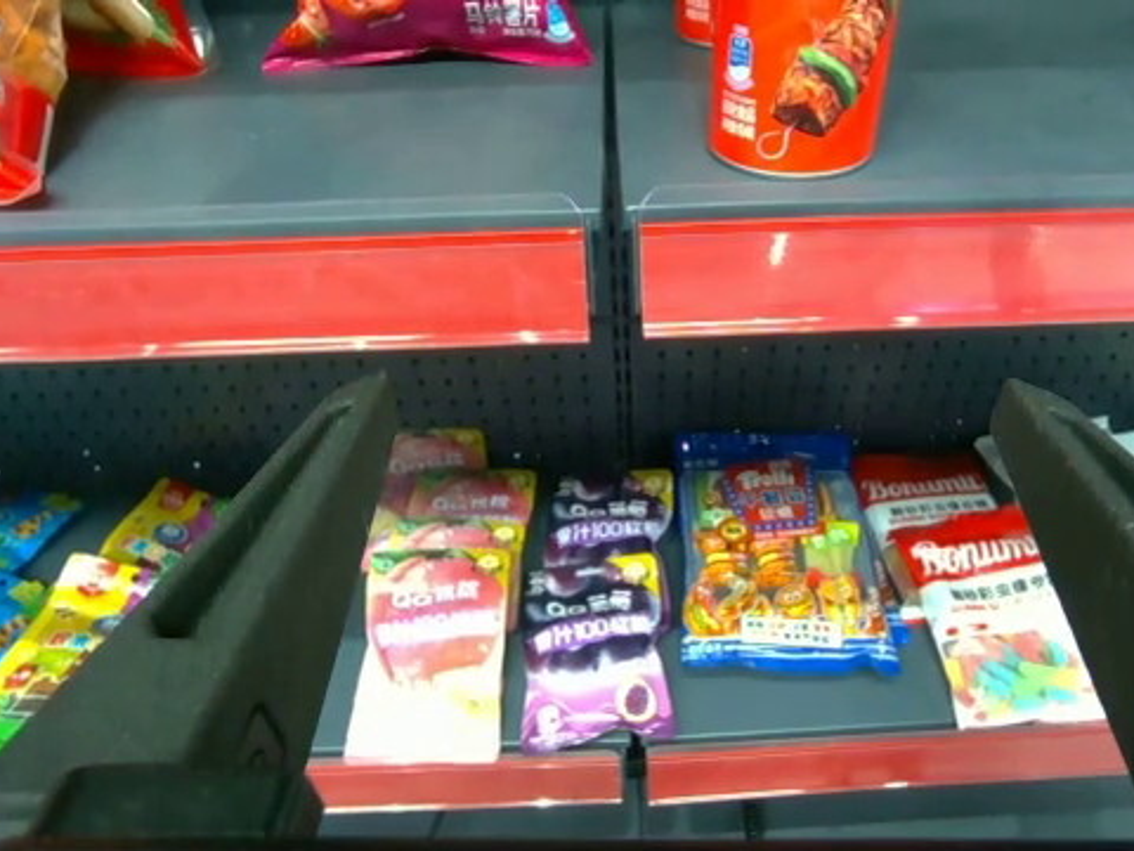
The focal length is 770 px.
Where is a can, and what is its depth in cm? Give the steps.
Location: (802, 50)
Opposite edges: (711, 79), (885, 92)
Size in pixels = sqrt((885 - 711)^2 + (92 - 79)^2) = 174 px
Actual size ≈ 6.5 cm
Distance from the camera = focal length * actual size / size in pixels = 770 * 6.5 / 174 = 28.8 cm
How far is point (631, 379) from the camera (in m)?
0.72
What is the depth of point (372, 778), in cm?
56.1
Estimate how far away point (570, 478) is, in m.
0.73
